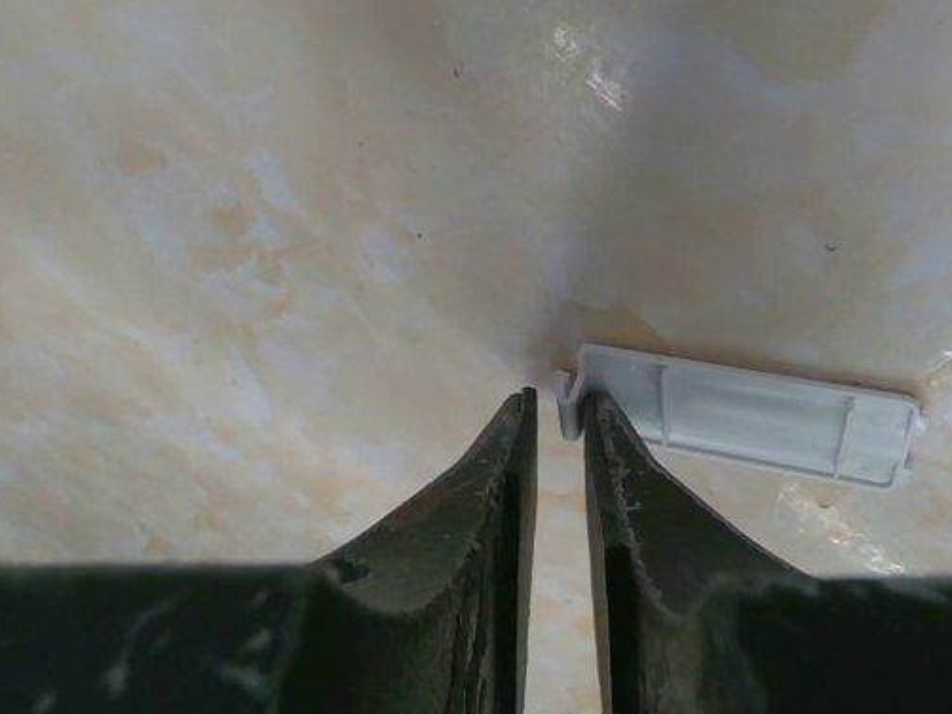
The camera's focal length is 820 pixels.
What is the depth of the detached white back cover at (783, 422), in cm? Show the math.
Physical size ≈ 6.2 cm
Opposite edges: (557, 386), (913, 444)
Size in pixels = sqrt((913 - 557)^2 + (444 - 386)^2) = 361 px
Distance = focal length * physical size / size in pixels = 820 * 6.2 / 361 = 14.1 cm
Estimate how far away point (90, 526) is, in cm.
28.1
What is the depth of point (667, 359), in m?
0.14
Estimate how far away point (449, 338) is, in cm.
15.3
